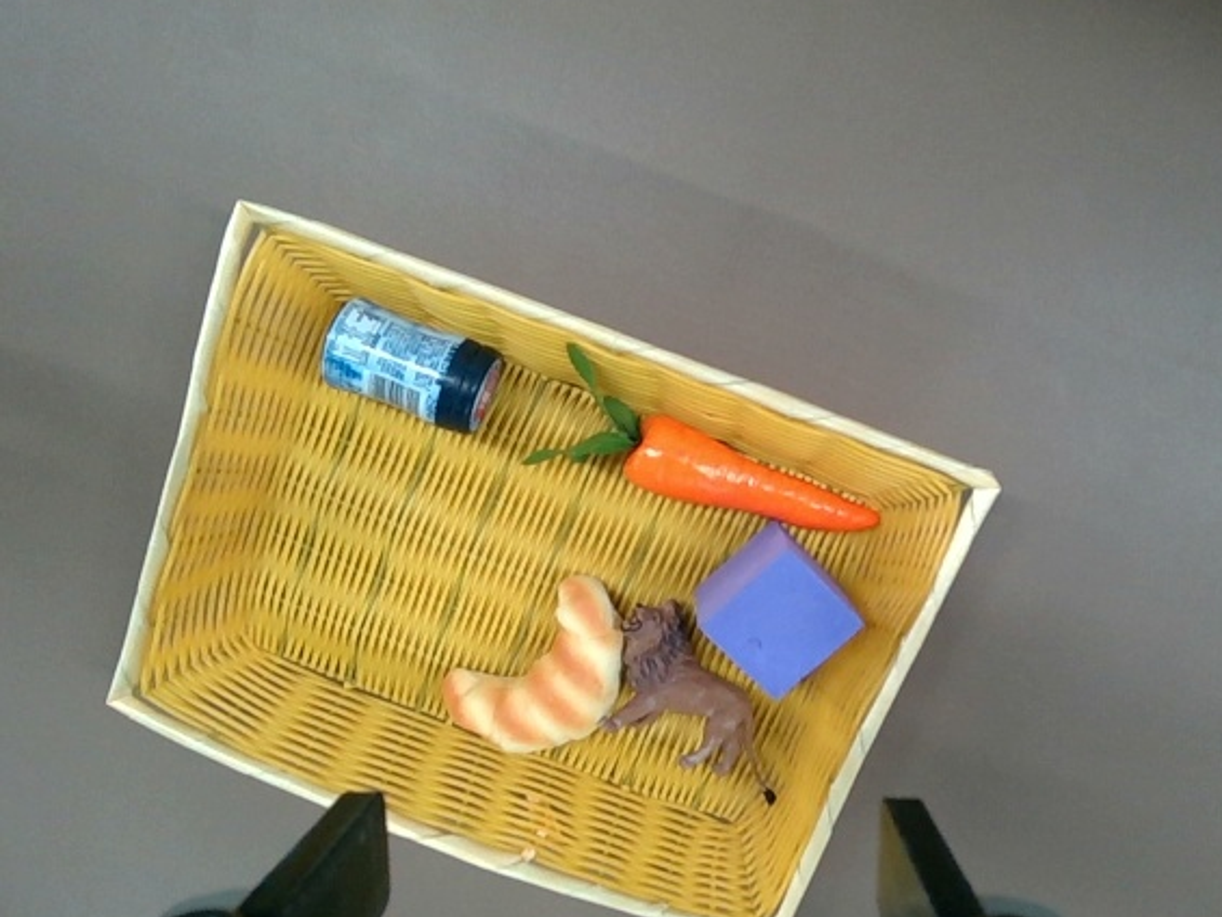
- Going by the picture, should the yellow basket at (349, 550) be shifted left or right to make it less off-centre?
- right
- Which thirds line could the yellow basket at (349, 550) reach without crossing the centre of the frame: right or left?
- left
